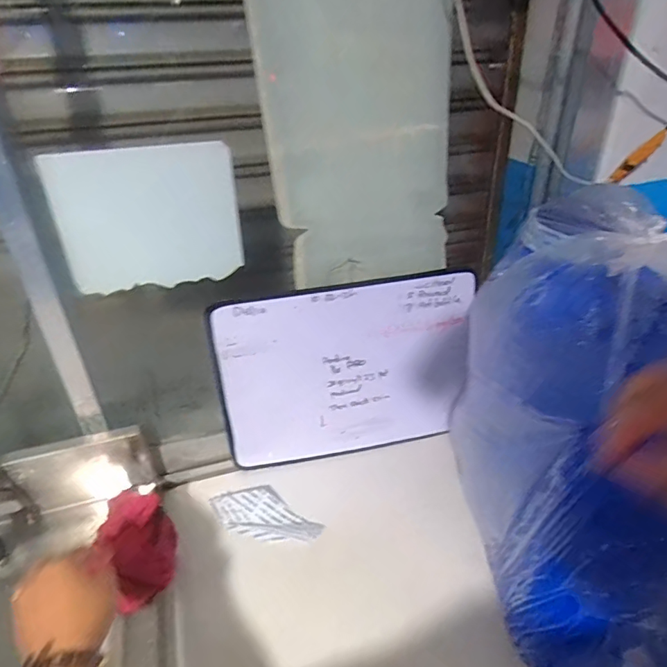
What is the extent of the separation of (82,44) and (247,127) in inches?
9.55

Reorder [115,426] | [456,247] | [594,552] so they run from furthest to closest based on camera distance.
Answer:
[456,247]
[115,426]
[594,552]

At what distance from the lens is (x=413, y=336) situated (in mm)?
735

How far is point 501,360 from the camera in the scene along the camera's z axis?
1.466 ft

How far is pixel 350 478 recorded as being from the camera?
2.443 ft

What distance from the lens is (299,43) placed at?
54.6 centimetres

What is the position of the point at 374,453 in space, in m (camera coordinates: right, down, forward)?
(0.067, 0.193, 0.784)

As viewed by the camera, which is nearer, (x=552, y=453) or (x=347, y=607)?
(x=552, y=453)

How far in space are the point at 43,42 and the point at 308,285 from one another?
484mm

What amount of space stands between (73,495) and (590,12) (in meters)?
0.900

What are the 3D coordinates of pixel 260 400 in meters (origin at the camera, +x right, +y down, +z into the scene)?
(-0.109, 0.100, 0.724)

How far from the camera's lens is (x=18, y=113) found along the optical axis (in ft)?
2.255

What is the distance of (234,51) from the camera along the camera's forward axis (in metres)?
0.674

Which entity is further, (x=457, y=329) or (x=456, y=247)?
(x=456, y=247)

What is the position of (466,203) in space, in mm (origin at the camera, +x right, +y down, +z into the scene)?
(264, -259, 967)

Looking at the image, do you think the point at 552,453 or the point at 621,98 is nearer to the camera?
the point at 552,453

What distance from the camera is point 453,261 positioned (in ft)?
3.459

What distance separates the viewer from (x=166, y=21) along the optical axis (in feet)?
2.175

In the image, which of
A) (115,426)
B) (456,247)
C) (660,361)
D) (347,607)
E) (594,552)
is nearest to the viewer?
(660,361)

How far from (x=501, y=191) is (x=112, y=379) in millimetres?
742

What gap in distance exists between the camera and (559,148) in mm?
744

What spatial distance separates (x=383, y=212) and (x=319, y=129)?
13.5 cm

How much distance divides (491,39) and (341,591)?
91.6 centimetres
